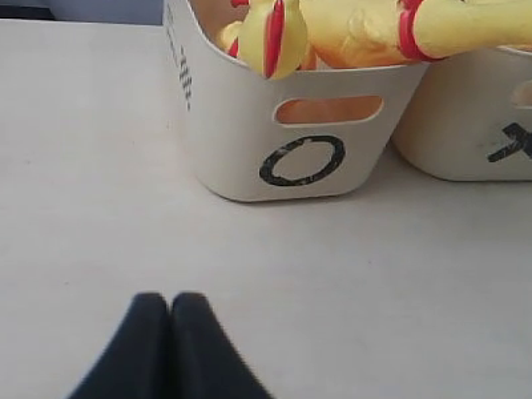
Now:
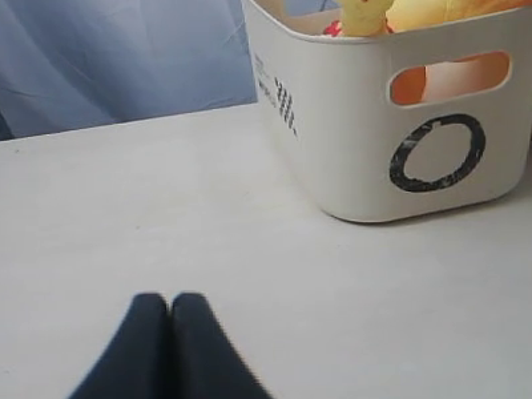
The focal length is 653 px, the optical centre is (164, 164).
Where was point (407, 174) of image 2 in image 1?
[274, 173]
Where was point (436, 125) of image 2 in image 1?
[308, 141]
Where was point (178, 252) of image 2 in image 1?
[63, 199]
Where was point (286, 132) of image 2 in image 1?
[181, 96]
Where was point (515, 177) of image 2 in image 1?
[360, 181]
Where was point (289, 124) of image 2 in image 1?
[185, 94]
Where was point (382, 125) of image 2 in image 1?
[263, 137]
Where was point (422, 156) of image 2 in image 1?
[289, 161]
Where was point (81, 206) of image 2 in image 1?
out of view
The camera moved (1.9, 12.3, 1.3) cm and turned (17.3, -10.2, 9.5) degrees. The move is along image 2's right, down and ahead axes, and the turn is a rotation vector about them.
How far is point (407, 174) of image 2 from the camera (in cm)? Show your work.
In image 1: (274, 173)
Lens distortion: small
Without the rotation = (274, 173) rotated by (-17.3, 10.2, -9.5) degrees = (425, 351)
Parallax in y = 351 - 174 = 177 px
Pixels from centre = 351 - 164 = 187 px
Depth = (focal length * move down - pixels from centre * move ahead) / parallax = (653 * 12.3 - 187 * 1.3) / 177 = (8031.9 - 243.1) / 177 = 7788.8 / 177 = 44.0 cm
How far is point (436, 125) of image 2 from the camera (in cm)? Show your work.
In image 1: (308, 141)
Lens distortion: small
Without the rotation = (308, 141) rotated by (-17.3, 10.2, -9.5) degrees = (454, 310)
Parallax in y = 310 - 125 = 185 px
Pixels from centre = 310 - 164 = 146 px
Depth = (focal length * move down - pixels from centre * move ahead) / parallax = (653 * 12.3 - 146 * 1.3) / 185 = (8031.9 - 189.8) / 185 = 7842.1 / 185 = 42.4 cm
